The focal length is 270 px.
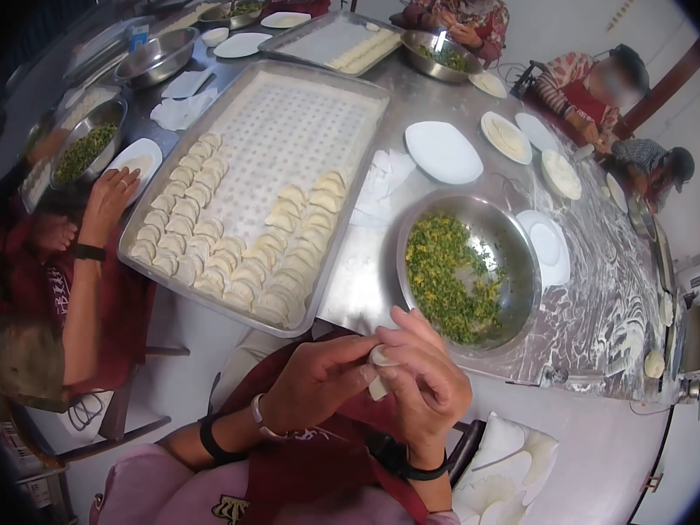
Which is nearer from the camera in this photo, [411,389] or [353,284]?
[411,389]

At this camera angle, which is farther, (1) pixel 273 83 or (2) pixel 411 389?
(1) pixel 273 83

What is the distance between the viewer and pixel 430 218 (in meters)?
0.452

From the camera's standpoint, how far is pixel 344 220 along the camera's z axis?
16.46 inches

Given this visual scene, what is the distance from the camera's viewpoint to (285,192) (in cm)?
44.9

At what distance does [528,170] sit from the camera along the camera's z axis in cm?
61.6

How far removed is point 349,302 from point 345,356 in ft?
0.817

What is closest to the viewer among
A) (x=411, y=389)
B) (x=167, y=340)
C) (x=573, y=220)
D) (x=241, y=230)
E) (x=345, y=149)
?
(x=411, y=389)

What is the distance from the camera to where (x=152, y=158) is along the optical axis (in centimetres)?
44.2

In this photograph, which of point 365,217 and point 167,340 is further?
point 167,340

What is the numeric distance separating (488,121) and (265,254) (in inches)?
27.20

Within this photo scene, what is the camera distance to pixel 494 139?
608 mm

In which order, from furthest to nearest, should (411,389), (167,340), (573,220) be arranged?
(167,340), (573,220), (411,389)

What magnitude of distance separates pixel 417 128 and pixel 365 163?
0.186m

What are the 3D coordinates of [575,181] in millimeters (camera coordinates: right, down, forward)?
(667, -242, 569)

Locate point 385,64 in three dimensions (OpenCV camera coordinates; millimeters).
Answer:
(104, -623, 677)

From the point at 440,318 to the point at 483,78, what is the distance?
860 millimetres

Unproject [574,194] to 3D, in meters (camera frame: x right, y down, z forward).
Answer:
(0.636, -0.197, 0.554)

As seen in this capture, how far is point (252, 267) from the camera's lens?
15.62 inches

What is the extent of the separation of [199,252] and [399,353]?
14.52 inches

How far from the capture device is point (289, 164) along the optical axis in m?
0.491

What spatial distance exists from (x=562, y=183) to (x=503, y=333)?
19.35 inches

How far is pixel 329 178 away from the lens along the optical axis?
467mm
